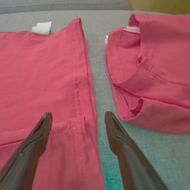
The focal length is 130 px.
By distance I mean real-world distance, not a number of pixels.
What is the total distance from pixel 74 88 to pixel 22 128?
65 mm

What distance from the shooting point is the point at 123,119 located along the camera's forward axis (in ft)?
0.42

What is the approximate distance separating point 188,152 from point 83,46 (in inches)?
6.44

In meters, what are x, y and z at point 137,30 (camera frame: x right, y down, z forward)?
(0.053, -0.082, 0.179)

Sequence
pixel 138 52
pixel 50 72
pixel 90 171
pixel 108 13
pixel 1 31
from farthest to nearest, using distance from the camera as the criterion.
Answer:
pixel 108 13 → pixel 1 31 → pixel 138 52 → pixel 50 72 → pixel 90 171

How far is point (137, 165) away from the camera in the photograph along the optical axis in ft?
0.21

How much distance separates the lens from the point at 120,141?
0.08 metres

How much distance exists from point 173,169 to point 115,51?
143 millimetres

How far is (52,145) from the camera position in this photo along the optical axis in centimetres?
10.3

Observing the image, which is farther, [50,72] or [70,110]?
[50,72]

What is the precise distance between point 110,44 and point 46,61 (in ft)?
0.28

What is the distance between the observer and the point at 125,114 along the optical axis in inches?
5.24

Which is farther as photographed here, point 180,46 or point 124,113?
point 180,46

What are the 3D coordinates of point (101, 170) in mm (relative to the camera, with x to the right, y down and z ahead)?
(5, 59, 98)

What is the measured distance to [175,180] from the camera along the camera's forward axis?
0.11 m

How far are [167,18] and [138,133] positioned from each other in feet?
0.45

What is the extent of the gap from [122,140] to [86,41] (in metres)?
0.17

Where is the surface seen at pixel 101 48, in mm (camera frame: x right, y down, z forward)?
(9, -67, 196)

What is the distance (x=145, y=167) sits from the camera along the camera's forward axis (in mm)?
62

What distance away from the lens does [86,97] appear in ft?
0.44

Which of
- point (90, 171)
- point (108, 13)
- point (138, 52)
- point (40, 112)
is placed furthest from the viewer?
point (108, 13)

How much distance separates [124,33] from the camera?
7.25 inches

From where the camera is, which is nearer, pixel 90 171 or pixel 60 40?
pixel 90 171
